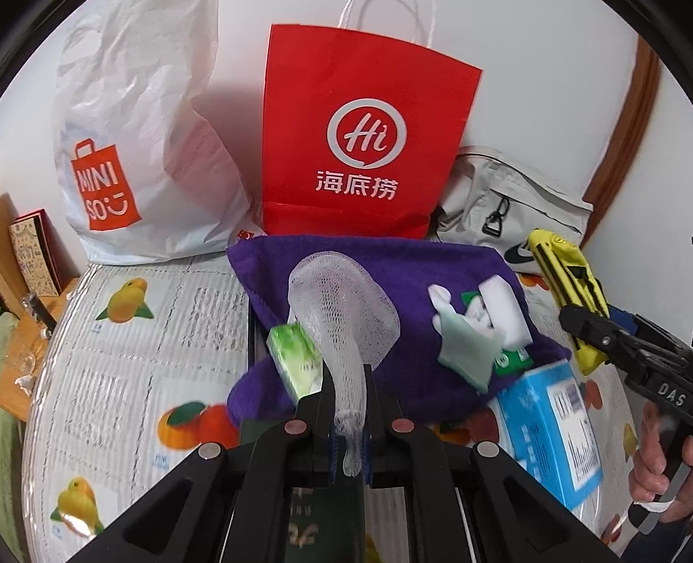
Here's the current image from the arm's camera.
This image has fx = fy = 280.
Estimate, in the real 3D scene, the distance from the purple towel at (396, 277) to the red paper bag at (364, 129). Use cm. 18.3 cm.
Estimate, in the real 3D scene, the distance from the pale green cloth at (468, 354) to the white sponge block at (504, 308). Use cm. 8.3 cm.
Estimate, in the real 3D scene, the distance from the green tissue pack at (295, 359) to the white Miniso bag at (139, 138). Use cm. 23.3 cm.
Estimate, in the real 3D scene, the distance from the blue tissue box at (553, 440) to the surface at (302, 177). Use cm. 38.2 cm.
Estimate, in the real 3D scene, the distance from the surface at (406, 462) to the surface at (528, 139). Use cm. 56.9 cm.
